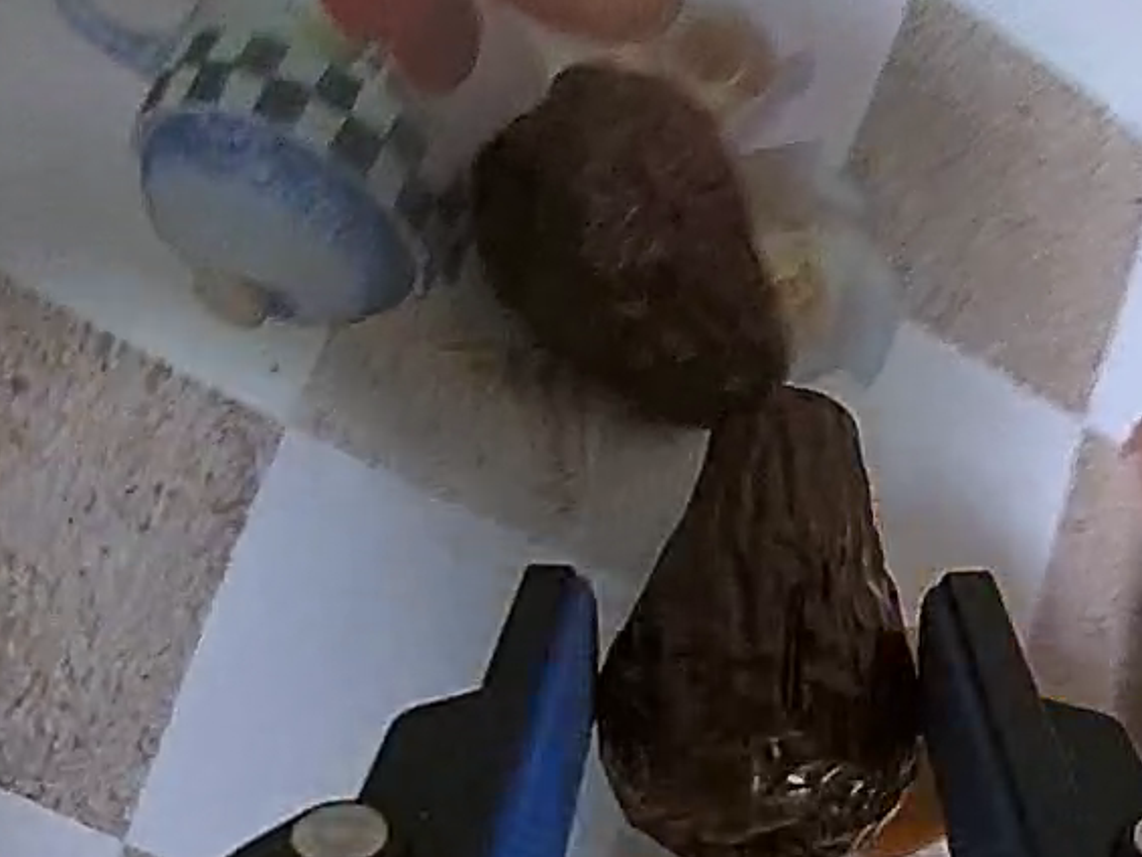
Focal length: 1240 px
Can you estimate how wide the wrinkled dark fruit seen at [615, 233] actually is? Tell me briefly.
Answer: About 3.6 cm, judging by the image.
What is the distance between the camera and the wrinkled dark fruit seen at [615, 233]? Tell me briefly.
Answer: Looks like 16.0 cm.
